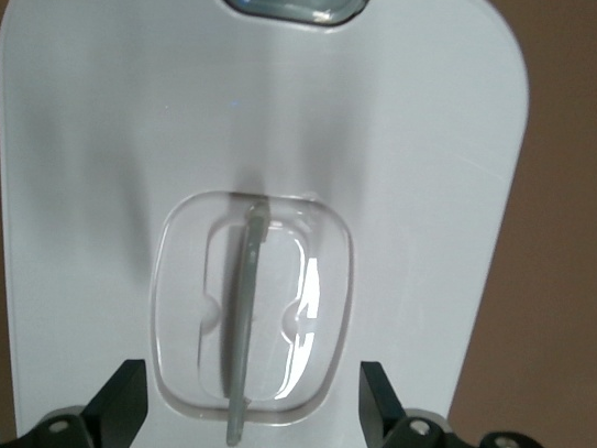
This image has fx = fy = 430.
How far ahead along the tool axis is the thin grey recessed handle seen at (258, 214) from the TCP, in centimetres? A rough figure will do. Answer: Roughly 5 centimetres
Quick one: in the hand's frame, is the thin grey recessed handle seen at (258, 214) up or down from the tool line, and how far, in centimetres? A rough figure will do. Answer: 7 centimetres up
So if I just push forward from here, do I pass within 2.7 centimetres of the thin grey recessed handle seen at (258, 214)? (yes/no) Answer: No
